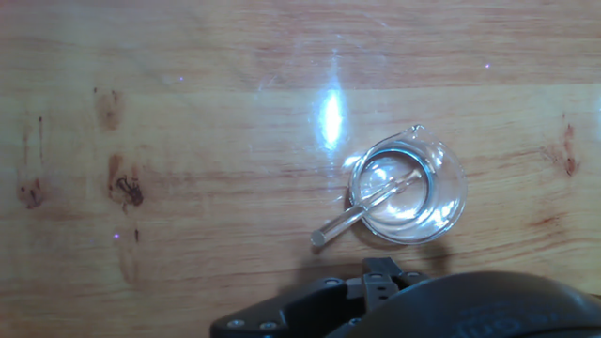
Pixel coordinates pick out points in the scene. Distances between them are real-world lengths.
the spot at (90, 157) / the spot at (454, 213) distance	14.8 in
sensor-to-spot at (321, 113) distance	17.2 in
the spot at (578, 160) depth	16.8 in
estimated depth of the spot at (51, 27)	17.8 in
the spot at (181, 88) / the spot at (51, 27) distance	6.1 in
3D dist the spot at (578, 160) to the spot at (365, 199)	8.5 in
